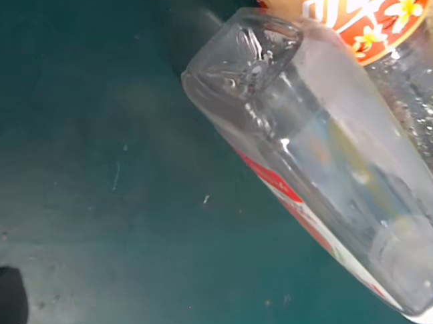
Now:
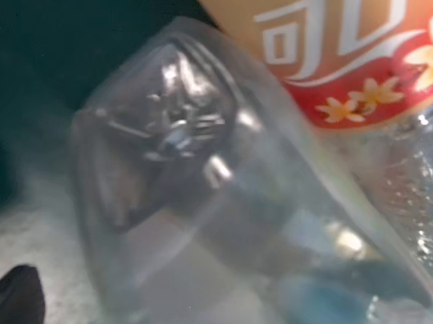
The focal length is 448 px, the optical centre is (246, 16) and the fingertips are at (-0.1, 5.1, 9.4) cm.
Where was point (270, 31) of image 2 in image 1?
[307, 1]
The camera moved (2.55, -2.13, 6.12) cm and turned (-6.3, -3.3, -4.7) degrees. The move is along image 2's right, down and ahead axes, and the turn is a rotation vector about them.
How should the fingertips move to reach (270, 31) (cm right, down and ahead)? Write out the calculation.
Match in image 1: (307, 1)
Lens distortion: small
Corrected for the turn = (307, 1) rotated by (6.3, 3.3, 4.7) degrees = (337, -43)
Disparity in y = -43 - 31 = -74 px
Pixels from centre = -43 - 16 = -59 px
Depth = (focal length * move down - pixels from centre * move ahead) / disparity = (448 * (-2.13) - (-59) * 6.12) / (-74) = (-954.24 - (-361.08)) / (-74) = -593.16 / (-74) = 8.0 cm
Right of the camera = (x - centre x) * depth / focal length = (270 - 246) * 8.0 / 448 = 0.4 cm
Down from the camera = (y - centre y) * depth / focal length = (31 - 16) * 8.0 / 448 = 0.3 cm
From the fingertips = (right, down, depth) - fingertips = (0.4, 0.3, 8.0) - (-0.1, 5.1, 9.4) = (0.5, -4.8, -1.4) cm
Would the fingertips close on that exact spot? no
